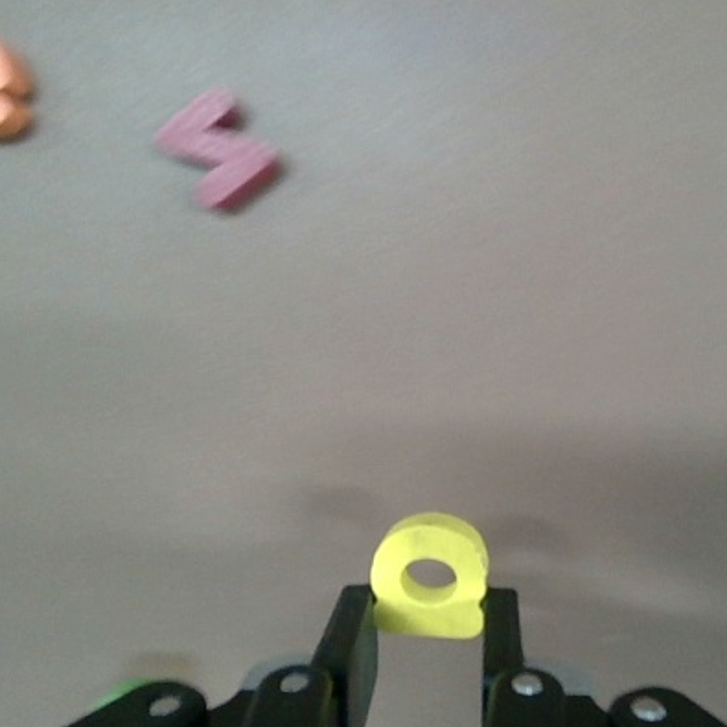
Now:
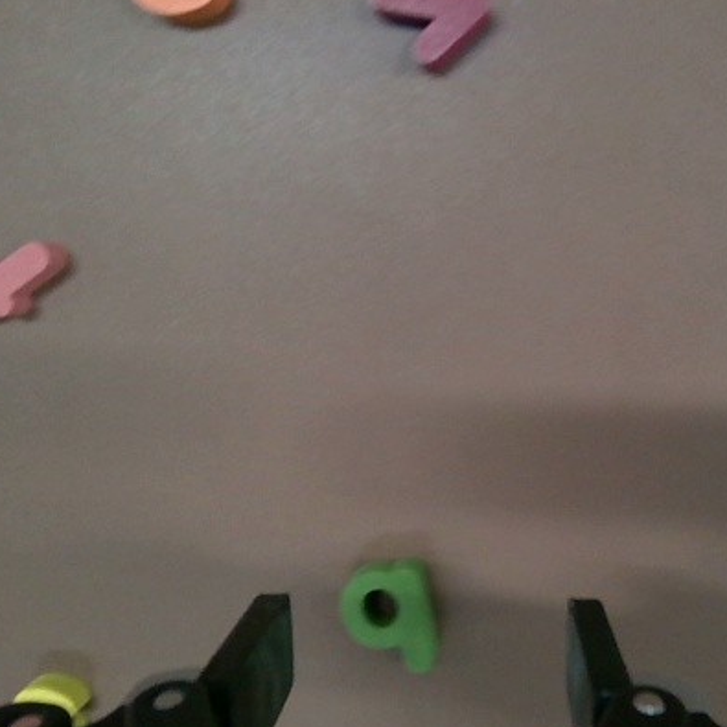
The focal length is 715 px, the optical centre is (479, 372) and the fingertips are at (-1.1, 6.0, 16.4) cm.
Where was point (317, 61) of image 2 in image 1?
[106, 190]
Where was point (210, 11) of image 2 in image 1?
[0, 133]
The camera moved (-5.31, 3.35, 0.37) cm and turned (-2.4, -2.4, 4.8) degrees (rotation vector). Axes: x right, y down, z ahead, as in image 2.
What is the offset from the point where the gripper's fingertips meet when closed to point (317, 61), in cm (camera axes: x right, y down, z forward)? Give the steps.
Match in image 1: (106, 190)
Lens distortion: small
With the camera's turn undone = (106, 190) rotated by (2.4, 2.4, -4.8) degrees = (125, 192)
Disparity in x = 125 - 317 = -192 px
Pixels from centre = 125 - 479 = -354 px
Depth = (focal length * move right - pixels from centre * move ahead) / disparity = (715 * (-5.31) - (-354) * 0.37) / (-192) = (-3796.65 - (-130.98)) / (-192) = -3665.67 / (-192) = 19.1 cm
Right of the camera = (x - centre x) * depth / focal length = (317 - 479) * 19.1 / 715 = -4.3 cm
Down from the camera = (y - centre y) * depth / focal length = (61 - 372) * 19.1 / 715 = -8.3 cm
Offset = (right, down, depth) - fingertips = (-4.3, -8.3, 19.1) - (-1.1, 6.0, 16.4) = (-3.2, -14.3, 2.7) cm
If I closed now, would that point be between the fingertips? no
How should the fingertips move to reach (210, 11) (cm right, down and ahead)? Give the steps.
Match in image 1: (0, 133)
Lens distortion: small
With the camera's turn undone = (0, 133) rotated by (2.4, 2.4, -4.8) degrees = (17, 146)
Disparity in x = 17 - 210 = -193 px
Pixels from centre = 17 - 479 = -462 px
Depth = (focal length * move right - pixels from centre * move ahead) / disparity = (715 * (-5.31) - (-462) * 0.37) / (-193) = (-3796.65 - (-170.94)) / (-193) = -3625.71 / (-193) = 18.8 cm
Right of the camera ~ -7.2 cm
Down from the camera ~ -9.6 cm
Offset = (right, down, depth) - fingertips = (-7.2, -9.6, 18.8) - (-1.1, 6.0, 16.4) = (-6.1, -15.6, 2.4) cm
If I closed now, would that point be between the fingertips? no
